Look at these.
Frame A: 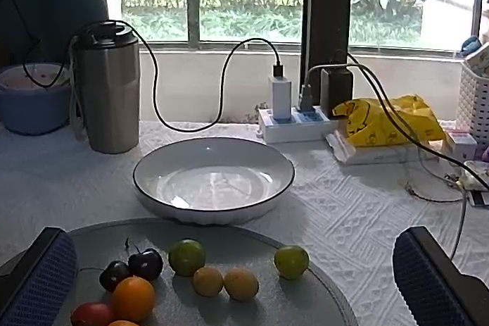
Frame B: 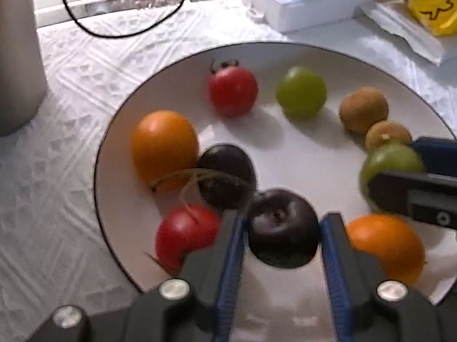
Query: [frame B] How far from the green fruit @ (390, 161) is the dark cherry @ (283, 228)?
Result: About 6.6cm.
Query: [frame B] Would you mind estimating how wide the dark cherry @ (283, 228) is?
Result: About 2.4cm.
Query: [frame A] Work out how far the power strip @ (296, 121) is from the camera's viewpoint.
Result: About 62.3cm.
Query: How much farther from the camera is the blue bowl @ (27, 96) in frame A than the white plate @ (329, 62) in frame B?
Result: 35.6cm.
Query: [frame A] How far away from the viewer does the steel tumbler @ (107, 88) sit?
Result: About 54.8cm.
